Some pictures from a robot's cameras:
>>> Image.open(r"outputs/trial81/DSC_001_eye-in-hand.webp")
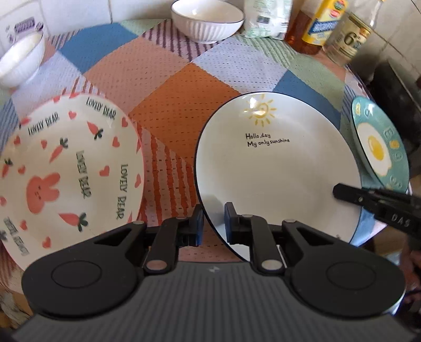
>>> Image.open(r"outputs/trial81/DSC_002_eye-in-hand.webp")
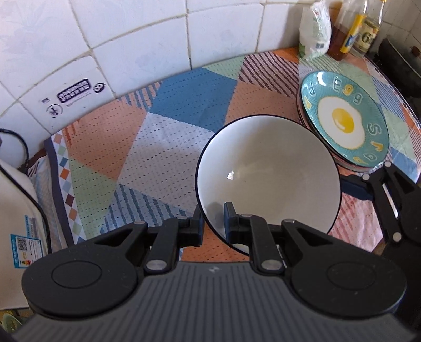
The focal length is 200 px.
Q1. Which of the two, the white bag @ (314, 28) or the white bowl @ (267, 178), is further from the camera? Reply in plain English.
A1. Of the white bag @ (314, 28) and the white bowl @ (267, 178), the more distant from the viewpoint is the white bag.

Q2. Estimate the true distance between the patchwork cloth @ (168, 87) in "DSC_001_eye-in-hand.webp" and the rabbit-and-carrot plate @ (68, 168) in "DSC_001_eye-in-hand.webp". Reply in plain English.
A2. As the crow flies, the patchwork cloth @ (168, 87) in "DSC_001_eye-in-hand.webp" to the rabbit-and-carrot plate @ (68, 168) in "DSC_001_eye-in-hand.webp" is 159 mm.

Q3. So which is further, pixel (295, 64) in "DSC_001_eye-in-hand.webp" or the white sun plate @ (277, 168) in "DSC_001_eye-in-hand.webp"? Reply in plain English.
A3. Of pixel (295, 64) in "DSC_001_eye-in-hand.webp" and the white sun plate @ (277, 168) in "DSC_001_eye-in-hand.webp", the camera is farther from pixel (295, 64) in "DSC_001_eye-in-hand.webp".

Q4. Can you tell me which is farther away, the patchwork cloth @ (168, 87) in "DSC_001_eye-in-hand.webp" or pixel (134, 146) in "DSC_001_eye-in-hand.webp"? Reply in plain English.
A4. Of the patchwork cloth @ (168, 87) in "DSC_001_eye-in-hand.webp" and pixel (134, 146) in "DSC_001_eye-in-hand.webp", the more remote from the camera is the patchwork cloth @ (168, 87) in "DSC_001_eye-in-hand.webp".

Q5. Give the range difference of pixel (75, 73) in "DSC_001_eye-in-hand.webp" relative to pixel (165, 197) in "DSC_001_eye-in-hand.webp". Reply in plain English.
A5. The additional distance from the camera to pixel (75, 73) in "DSC_001_eye-in-hand.webp", beyond pixel (165, 197) in "DSC_001_eye-in-hand.webp", is 40 mm.

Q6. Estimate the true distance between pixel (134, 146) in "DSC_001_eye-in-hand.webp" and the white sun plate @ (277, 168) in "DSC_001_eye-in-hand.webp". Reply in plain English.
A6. In the real scene, pixel (134, 146) in "DSC_001_eye-in-hand.webp" and the white sun plate @ (277, 168) in "DSC_001_eye-in-hand.webp" are separated by 145 mm, point to point.

